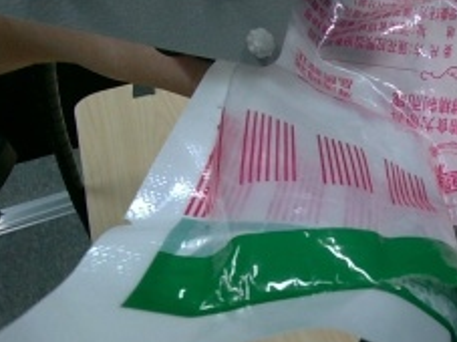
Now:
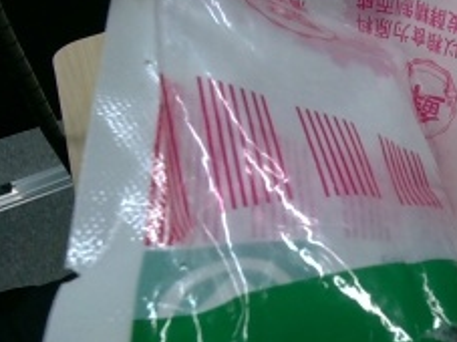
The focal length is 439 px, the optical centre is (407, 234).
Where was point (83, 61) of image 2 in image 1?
[102, 113]
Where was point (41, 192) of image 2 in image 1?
[31, 220]
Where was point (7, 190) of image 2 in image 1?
out of view
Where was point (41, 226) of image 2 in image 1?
[27, 255]
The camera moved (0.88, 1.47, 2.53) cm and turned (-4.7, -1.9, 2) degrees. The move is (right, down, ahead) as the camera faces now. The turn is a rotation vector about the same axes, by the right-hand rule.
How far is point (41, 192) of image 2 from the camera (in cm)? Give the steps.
Same point in image 1: (31, 220)
Lens distortion: too large to triangulate
Estimated depth ≈ 120.1 cm
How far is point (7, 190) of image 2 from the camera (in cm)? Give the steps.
Same point in image 1: out of view, so can't triangulate
Estimated depth ≈ 120.6 cm
